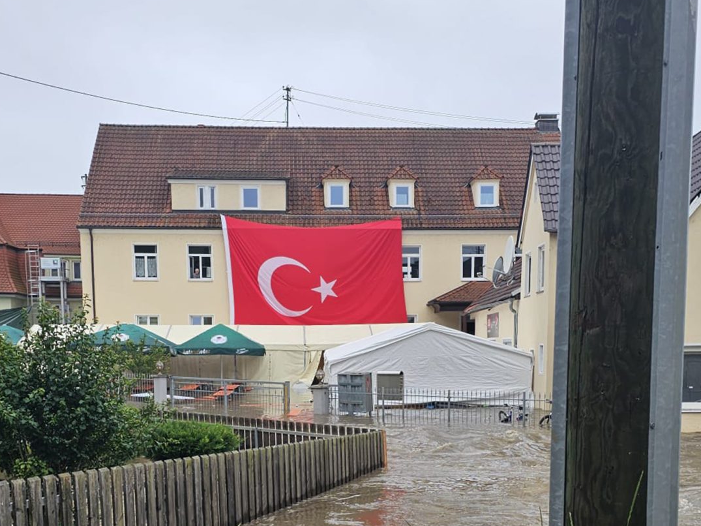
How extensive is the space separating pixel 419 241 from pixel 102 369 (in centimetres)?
2817

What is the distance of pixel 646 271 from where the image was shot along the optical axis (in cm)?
233

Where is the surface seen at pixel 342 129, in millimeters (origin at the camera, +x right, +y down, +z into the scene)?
(-435, -7066, 40633)

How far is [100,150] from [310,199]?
420 inches

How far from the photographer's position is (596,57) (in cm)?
242

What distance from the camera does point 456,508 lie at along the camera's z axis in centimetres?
987

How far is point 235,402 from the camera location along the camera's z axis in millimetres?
24652

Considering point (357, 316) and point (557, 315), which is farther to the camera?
point (357, 316)

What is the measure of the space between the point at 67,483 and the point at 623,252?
5285mm

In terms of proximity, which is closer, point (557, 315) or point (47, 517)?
point (557, 315)

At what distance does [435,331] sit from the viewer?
78.7 ft

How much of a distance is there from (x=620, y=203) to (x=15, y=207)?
54328 mm

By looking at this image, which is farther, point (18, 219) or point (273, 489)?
point (18, 219)

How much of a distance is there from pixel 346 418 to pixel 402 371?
3484 millimetres

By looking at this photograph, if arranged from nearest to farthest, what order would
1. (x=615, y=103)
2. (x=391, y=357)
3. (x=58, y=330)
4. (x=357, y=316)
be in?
(x=615, y=103)
(x=58, y=330)
(x=391, y=357)
(x=357, y=316)

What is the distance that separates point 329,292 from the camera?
33528 mm

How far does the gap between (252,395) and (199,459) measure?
55.5 ft

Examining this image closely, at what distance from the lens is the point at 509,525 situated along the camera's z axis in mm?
8839

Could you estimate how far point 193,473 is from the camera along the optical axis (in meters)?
7.82

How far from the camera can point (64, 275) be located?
4728cm

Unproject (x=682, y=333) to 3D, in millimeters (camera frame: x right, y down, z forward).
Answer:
(1048, 223, 2344)

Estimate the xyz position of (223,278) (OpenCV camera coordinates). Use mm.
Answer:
(-5762, 714, 34698)

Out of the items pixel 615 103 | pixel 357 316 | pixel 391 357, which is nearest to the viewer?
pixel 615 103
